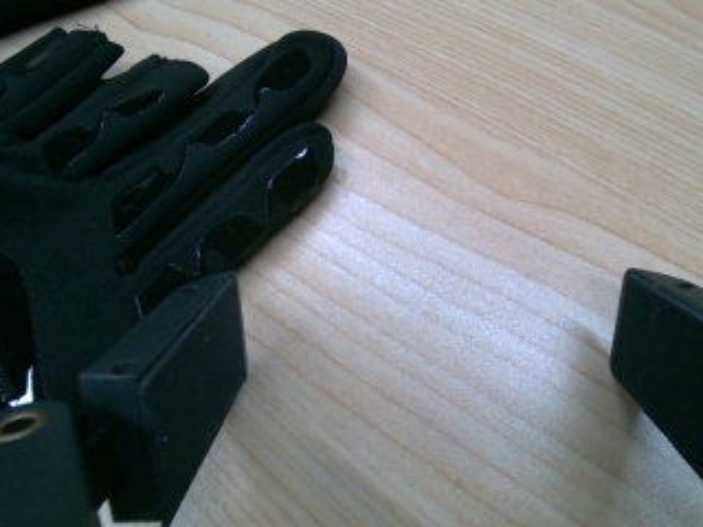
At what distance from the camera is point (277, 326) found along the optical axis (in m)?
0.11

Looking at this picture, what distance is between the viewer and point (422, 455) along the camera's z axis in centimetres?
9.5

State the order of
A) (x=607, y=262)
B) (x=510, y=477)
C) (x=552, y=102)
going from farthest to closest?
(x=552, y=102), (x=607, y=262), (x=510, y=477)

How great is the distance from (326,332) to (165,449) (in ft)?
0.16

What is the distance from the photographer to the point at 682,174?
0.404ft

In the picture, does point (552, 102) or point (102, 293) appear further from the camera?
point (552, 102)

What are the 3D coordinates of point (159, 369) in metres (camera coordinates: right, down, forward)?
(-0.024, 0.014, 0.062)

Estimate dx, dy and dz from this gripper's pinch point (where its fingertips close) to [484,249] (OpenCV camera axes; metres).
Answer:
(0.016, -0.010, 0.005)

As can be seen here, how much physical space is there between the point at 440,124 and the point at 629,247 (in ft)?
0.20

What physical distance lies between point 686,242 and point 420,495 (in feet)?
0.29

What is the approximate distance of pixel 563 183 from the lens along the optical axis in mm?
124

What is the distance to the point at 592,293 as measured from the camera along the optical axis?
10.9 centimetres

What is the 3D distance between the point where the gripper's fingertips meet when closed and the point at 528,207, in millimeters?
37

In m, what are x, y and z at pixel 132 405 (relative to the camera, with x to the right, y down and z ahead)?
(-0.026, 0.017, 0.059)

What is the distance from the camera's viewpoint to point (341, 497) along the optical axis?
9.2 centimetres

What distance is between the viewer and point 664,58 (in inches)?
5.70

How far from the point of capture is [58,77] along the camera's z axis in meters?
0.14

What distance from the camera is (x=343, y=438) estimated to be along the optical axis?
9.7 cm

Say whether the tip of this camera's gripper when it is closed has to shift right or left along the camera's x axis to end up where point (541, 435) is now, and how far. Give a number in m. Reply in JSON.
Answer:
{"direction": "right", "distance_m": 0.022}

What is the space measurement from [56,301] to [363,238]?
0.07 m

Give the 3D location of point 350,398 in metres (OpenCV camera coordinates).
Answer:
(0.000, 0.028, 0.101)

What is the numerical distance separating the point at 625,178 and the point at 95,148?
0.451 feet

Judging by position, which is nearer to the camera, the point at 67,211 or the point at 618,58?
the point at 67,211

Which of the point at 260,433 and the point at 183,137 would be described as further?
the point at 183,137

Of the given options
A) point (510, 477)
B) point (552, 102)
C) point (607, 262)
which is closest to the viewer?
point (510, 477)

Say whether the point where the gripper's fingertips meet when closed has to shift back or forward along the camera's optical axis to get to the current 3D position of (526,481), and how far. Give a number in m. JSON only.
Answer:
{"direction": "back", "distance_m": 0.021}

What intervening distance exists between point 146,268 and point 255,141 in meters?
0.04
